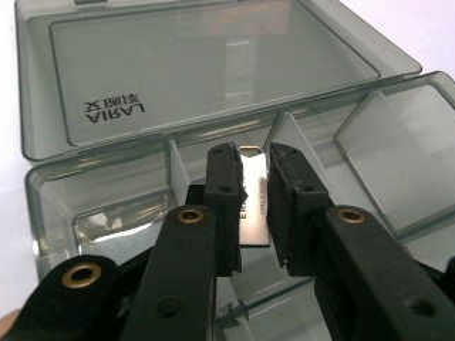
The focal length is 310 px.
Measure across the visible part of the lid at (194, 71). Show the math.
Real span ~ 25.6 cm
Edges: (21, 80), (416, 61)
Apparent span = sqrt((416 - 21)**2 + (80 - 61)**2) = 395 px
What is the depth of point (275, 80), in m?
0.19
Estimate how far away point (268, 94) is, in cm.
18.4
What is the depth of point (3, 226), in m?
0.13
